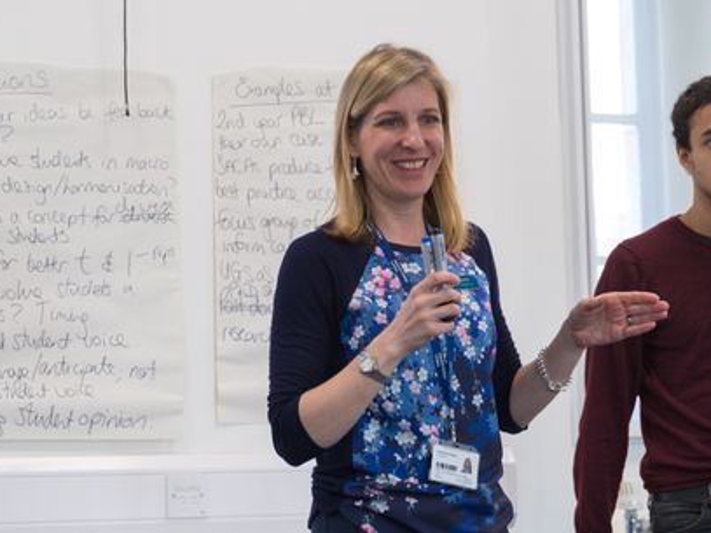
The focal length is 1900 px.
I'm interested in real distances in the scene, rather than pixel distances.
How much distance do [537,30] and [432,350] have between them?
194 cm

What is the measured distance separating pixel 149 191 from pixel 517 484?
3.45 ft

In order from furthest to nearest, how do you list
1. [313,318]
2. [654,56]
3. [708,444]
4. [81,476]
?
[654,56] > [81,476] > [708,444] > [313,318]

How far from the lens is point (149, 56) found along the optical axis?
403cm

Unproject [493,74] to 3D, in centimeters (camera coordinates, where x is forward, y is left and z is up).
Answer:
(431, -31, 44)

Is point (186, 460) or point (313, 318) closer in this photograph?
point (313, 318)

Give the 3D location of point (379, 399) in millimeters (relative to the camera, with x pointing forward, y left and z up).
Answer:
(2499, -32, -174)

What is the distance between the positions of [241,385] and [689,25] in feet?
4.80

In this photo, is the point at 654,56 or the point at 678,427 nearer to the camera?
the point at 678,427

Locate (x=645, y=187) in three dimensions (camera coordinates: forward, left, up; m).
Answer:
(4.57, -0.69, 0.19)

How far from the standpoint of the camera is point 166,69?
4.05 metres

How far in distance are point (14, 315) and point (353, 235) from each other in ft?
4.90

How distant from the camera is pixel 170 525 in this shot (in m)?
3.91

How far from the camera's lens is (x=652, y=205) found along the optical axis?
15.0 feet

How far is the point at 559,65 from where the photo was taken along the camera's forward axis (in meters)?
4.37

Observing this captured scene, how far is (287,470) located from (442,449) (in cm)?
154

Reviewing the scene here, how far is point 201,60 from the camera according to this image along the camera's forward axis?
409 centimetres

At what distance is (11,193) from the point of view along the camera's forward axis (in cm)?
389

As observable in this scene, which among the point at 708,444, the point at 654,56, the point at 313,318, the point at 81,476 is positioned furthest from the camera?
the point at 654,56

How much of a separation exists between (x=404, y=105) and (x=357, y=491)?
534 millimetres

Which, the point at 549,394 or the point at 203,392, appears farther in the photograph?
the point at 203,392

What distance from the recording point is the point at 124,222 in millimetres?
3989

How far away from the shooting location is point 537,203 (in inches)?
170
